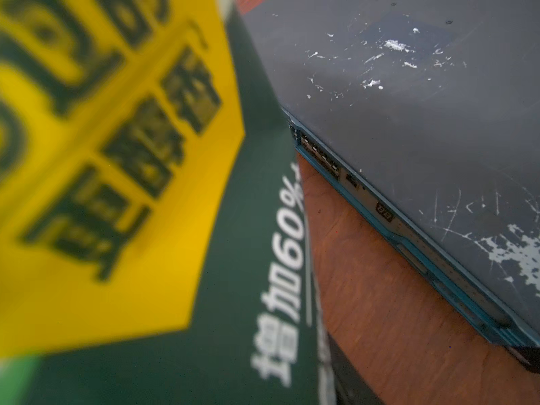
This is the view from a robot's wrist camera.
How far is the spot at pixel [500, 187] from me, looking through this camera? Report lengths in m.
Its depth is about 0.169 m.
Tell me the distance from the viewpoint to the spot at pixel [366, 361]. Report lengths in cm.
It's about 7.2 cm away.
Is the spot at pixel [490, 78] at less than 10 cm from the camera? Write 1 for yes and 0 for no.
0
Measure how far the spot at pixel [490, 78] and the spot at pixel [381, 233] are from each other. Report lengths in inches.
Just about 6.1 in.
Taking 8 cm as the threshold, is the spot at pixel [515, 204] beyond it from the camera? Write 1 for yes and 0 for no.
1
